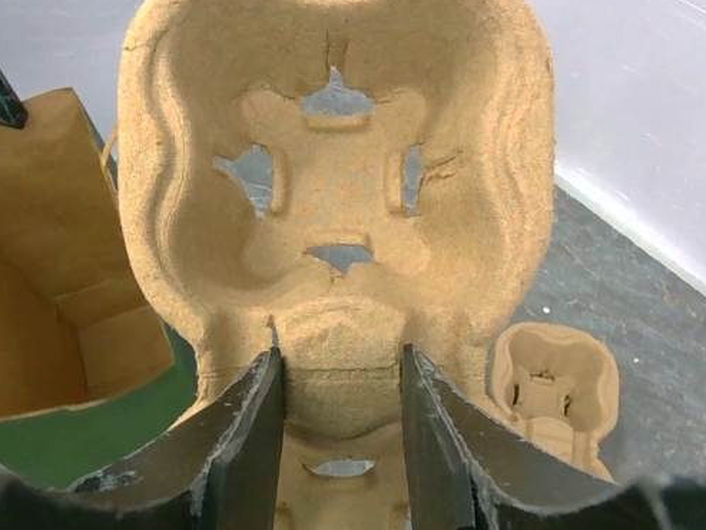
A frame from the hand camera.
which is nearer, the spot at column 113, row 3 or the spot at column 436, row 384
Answer: spot at column 436, row 384
How far off is the spot at column 292, row 115 from whoever took this picture? Use centimeters. Number only.
Answer: 18.4
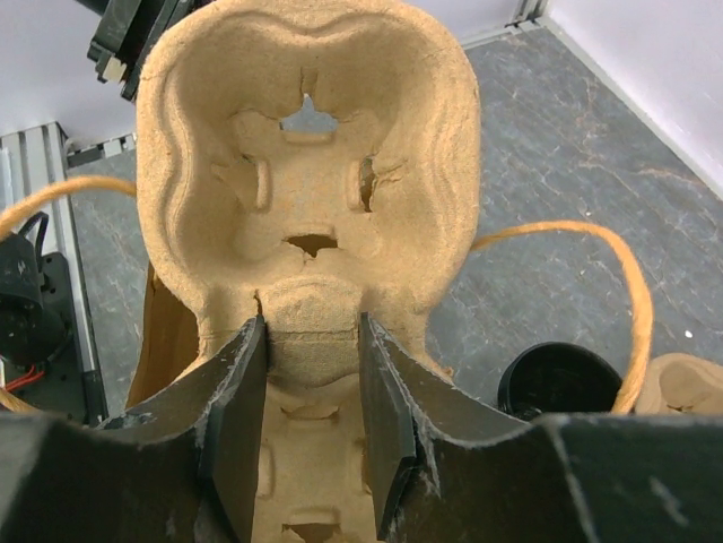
which is nearer, the spot at column 443, row 111 or the spot at column 616, row 25
Answer: spot at column 443, row 111
How far off is the spot at column 531, row 91 from whoever took this picture? Use centimeters. Number only.
Answer: 67.3
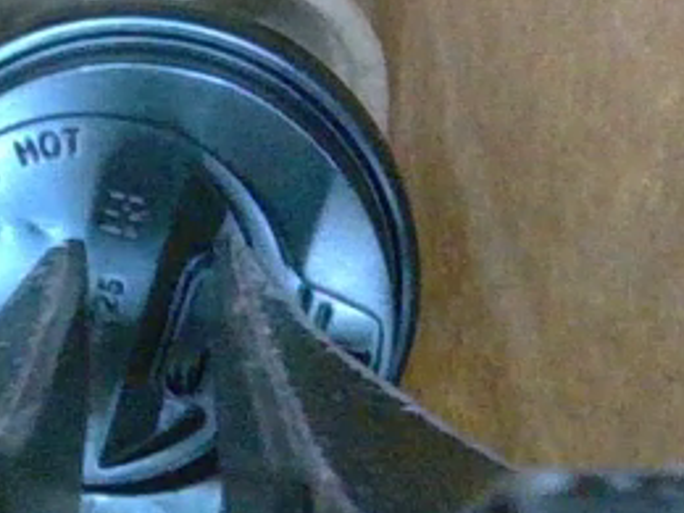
which is nearer, the spot at column 317, row 117 or the spot at column 282, row 372
Answer: spot at column 282, row 372
How far off is the spot at column 135, row 511 from whoever took this picture? Use centimeters. Number only.
Answer: 17.2
